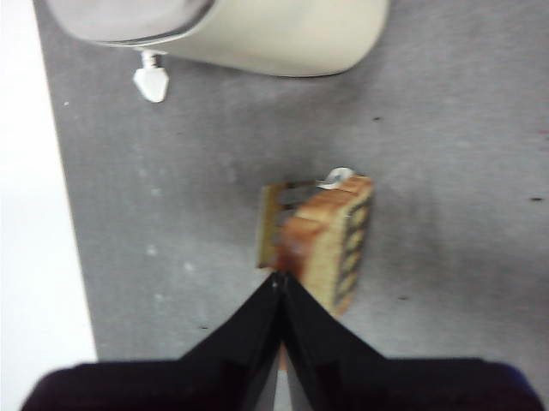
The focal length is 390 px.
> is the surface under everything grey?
yes, it's grey
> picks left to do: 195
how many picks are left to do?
there are 195 picks left to do.
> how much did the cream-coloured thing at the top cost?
i can't tell its price from a photo.
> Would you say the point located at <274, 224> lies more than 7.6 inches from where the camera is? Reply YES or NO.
YES.
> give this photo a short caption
gripper over a brown and tan object on a grey surface
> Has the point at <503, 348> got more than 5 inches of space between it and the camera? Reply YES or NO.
YES.
